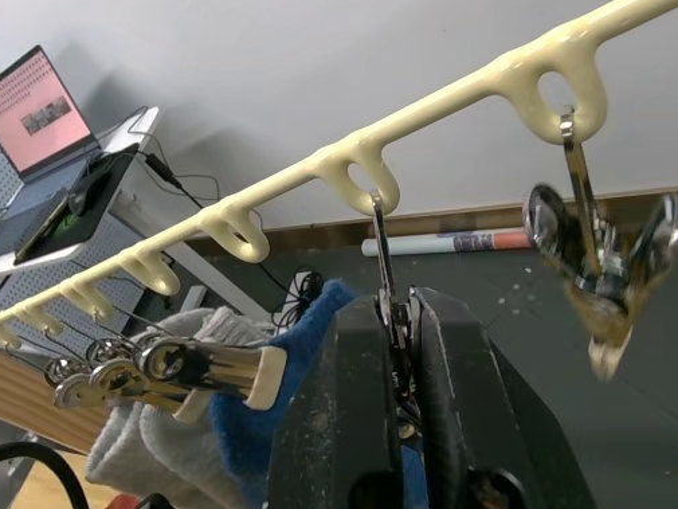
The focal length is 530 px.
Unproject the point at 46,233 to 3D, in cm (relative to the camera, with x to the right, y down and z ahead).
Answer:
(-58.0, -4.3, 104.2)

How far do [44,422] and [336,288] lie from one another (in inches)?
15.90

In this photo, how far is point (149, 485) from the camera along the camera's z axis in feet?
0.678

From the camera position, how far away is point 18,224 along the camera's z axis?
3.757 ft

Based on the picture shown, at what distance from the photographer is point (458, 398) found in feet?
0.219

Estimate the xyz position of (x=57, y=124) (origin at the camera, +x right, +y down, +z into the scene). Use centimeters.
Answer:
(-64.1, -29.6, 119.1)

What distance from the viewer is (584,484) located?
6.1 centimetres

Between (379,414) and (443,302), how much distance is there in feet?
0.097

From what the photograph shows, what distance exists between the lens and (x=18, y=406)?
45.0cm

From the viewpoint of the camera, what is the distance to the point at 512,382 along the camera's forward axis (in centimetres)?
7.1

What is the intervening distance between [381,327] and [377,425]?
0.87 inches

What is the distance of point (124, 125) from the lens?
117.0 cm

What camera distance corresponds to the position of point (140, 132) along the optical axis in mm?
1079

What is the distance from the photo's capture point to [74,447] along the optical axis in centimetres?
49.0

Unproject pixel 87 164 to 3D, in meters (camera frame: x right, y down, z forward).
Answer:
(-0.538, -0.193, 1.127)
